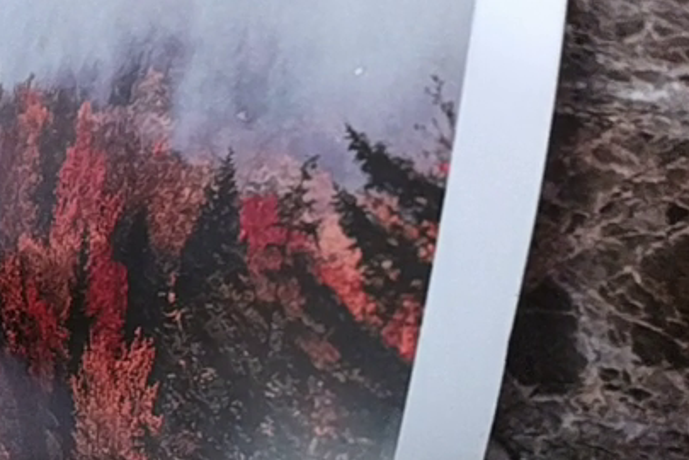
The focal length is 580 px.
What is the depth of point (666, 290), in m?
0.078
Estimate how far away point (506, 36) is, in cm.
8.6
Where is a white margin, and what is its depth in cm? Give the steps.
Position in the image: (514, 57)
Edges: (432, 274), (518, 290)
Span in the image = sqrt((518 - 432)**2 + (290 - 274)**2) = 87 px
Real span ~ 1.4 cm
Depth = focal length * real span / span in the image = 580 * 1.4 / 87 = 9.3 cm
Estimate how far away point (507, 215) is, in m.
0.087
